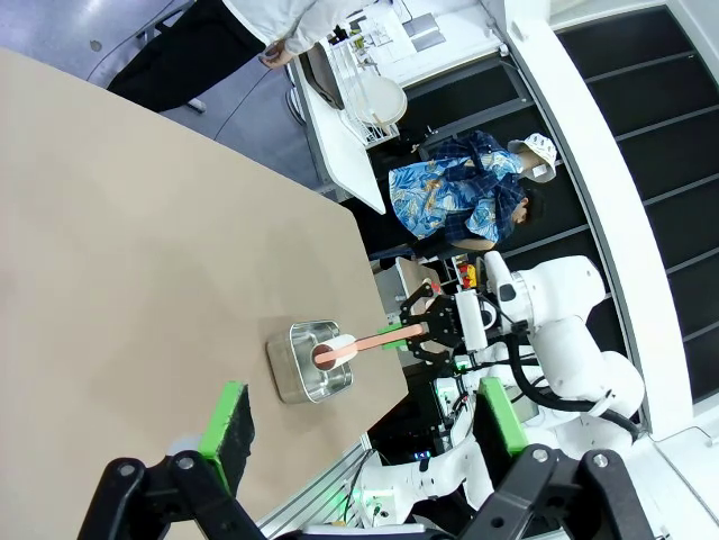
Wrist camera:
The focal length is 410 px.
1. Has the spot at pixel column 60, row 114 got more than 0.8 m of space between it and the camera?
No
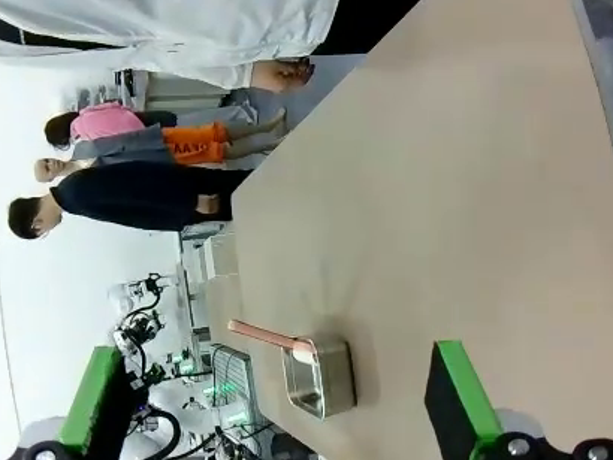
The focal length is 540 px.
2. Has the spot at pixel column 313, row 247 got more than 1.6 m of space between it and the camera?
No
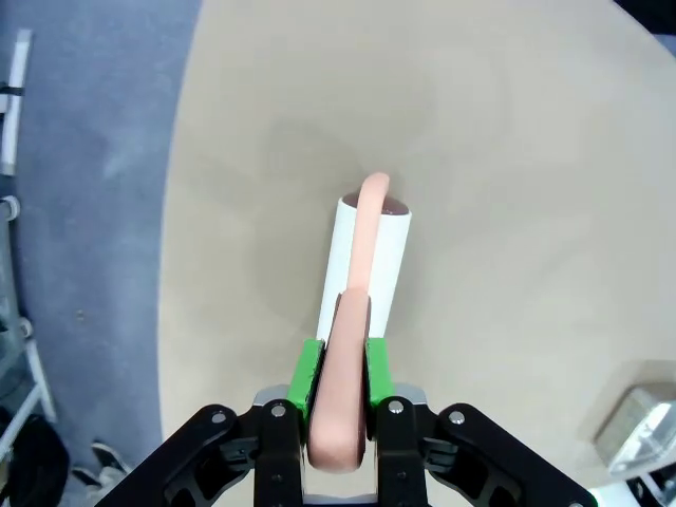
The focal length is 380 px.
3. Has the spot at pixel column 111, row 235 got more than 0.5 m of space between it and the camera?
Yes
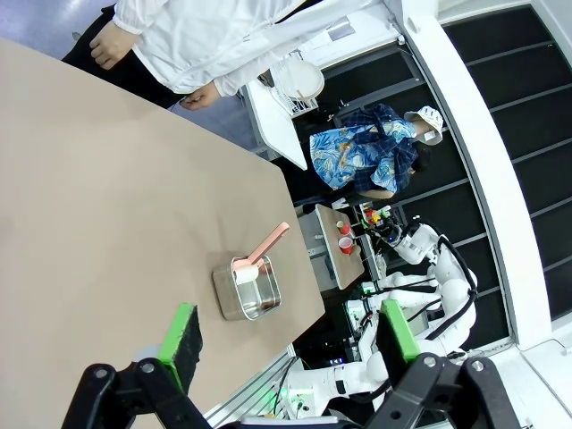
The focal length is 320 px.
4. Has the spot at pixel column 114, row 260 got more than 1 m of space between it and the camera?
No
